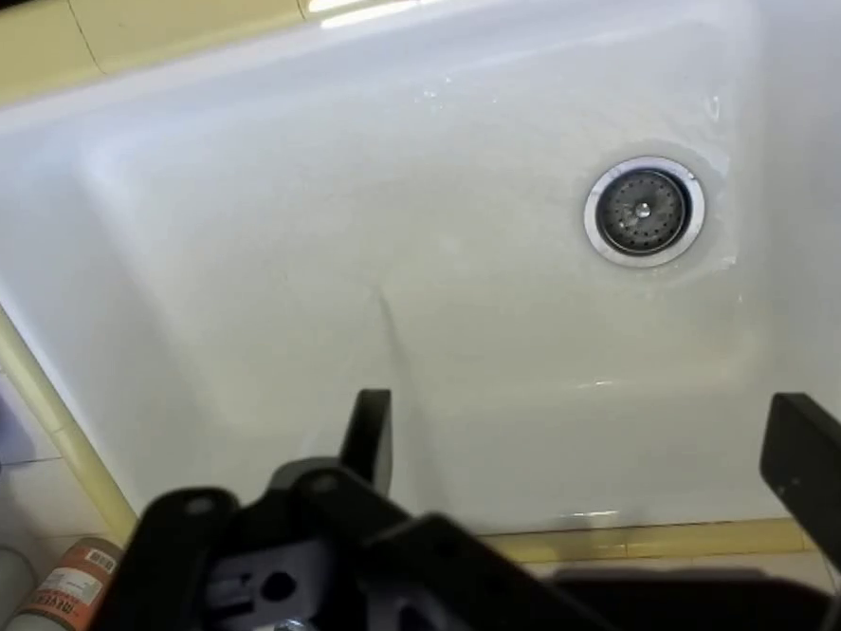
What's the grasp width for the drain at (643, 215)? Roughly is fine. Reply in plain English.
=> The breadth of the drain at (643, 215) is about 108mm.
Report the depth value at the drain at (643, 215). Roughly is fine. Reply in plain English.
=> In this image, the depth of the drain at (643, 215) is roughly 657mm.
